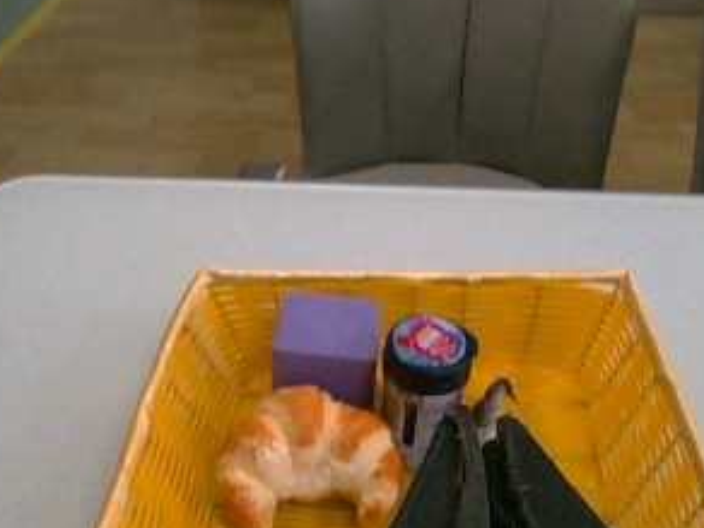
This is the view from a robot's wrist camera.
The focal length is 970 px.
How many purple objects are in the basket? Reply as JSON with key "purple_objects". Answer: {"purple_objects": 1}
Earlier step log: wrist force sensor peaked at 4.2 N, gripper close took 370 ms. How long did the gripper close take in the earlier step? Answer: The gripper close took 370 ms.
Estimate depth: point <449, 47>. Report lengths in m. Answer: Around 1.315 m.
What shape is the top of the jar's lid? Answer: The top of the lid is round.
Check the photo: how much farther is point <297, 251> than the croissant near <309, 456>, in m? Answer: 0.263 m behind.
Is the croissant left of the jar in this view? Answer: Yes, the croissant is to the left of the jar.
In three-dimensional space, how far apart are point <27, 454> and the croissant near <309, 456>, in m? Answer: The distance is about 0.186 m.
Find out if point <628, 242> is farther than 0.6 m from the camera
Answer yes or no. Answer: yes
